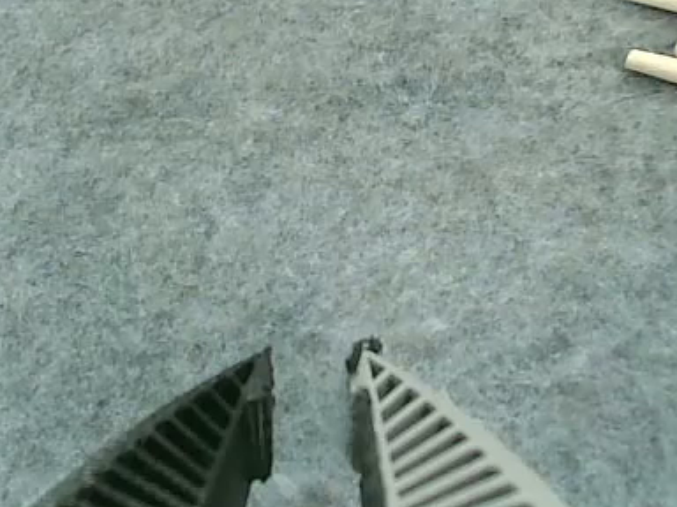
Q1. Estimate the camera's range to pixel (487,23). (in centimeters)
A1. Approx. 19.8 cm

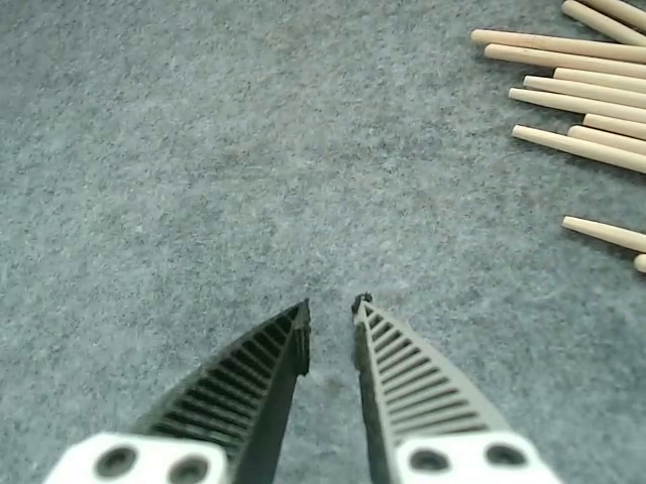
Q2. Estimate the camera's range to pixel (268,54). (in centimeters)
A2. Approx. 24.3 cm

